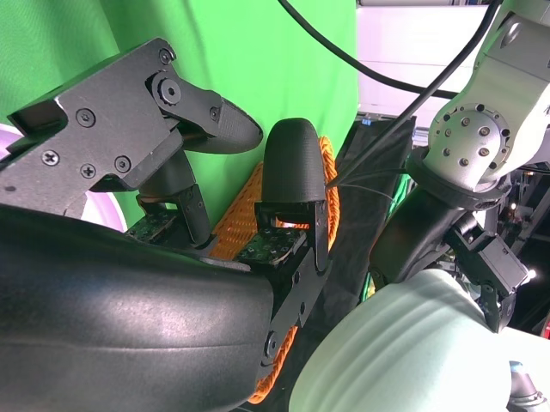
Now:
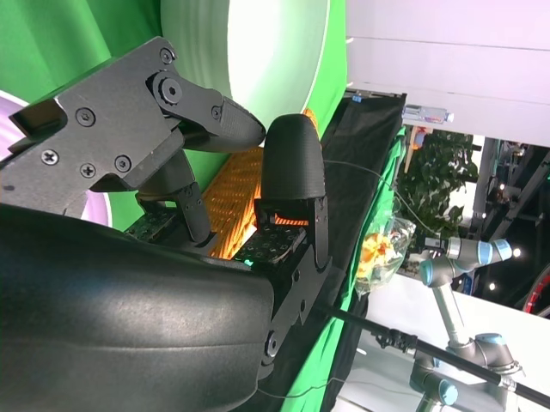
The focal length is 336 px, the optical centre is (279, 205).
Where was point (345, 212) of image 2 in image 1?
[356, 235]
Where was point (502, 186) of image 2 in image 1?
[513, 206]
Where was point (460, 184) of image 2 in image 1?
hidden
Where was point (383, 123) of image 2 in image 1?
[394, 145]
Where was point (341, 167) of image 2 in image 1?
[352, 190]
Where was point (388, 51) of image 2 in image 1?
[395, 74]
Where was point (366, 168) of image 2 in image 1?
[377, 191]
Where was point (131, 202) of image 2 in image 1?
hidden
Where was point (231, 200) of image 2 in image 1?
[248, 230]
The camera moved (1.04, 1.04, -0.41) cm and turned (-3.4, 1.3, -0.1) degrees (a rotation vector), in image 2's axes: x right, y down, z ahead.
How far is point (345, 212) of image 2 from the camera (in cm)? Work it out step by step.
Match in image 1: (356, 235)
Lens distortion: small
Corrected for the turn = (356, 235) rotated by (3.4, -1.3, 0.1) degrees = (348, 215)
Parallax in x = 348 - 345 = 3 px, too small to triangulate
Estimated depth ≈ 105.1 cm
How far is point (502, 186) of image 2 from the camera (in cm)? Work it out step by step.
Match in image 1: (513, 206)
Lens distortion: small
Corrected for the turn = (513, 206) rotated by (3.4, -1.3, 0.1) degrees = (502, 187)
Parallax in y = 187 - 186 = 1 px, too small to triangulate
Estimated depth ≈ 589.5 cm
